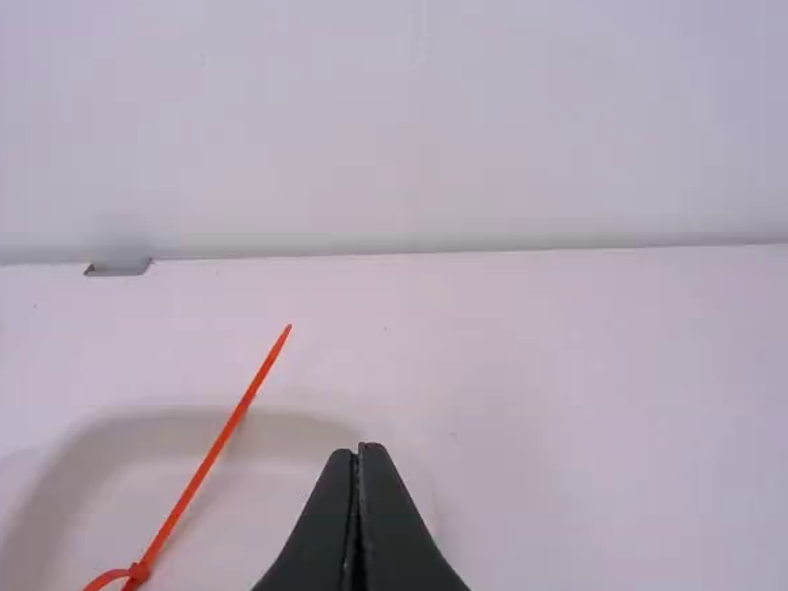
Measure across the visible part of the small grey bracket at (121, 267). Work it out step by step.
Physical span ≈ 6.8 cm
Endpoints: (87, 267), (147, 267)
Span in the image = 147 - 87 = 60 px
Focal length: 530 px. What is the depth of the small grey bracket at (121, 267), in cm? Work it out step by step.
Distance from the camera = focal length * physical span / span in the image = 530 * 6.8 / 60 = 60.1 cm
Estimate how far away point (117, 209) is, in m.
0.567
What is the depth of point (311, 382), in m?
0.404
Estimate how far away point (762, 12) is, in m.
0.489
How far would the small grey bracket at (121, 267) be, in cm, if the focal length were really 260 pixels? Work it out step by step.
Distance from the camera = focal length * physical span / span in the image = 260 * 6.8 / 60 = 29.5 cm
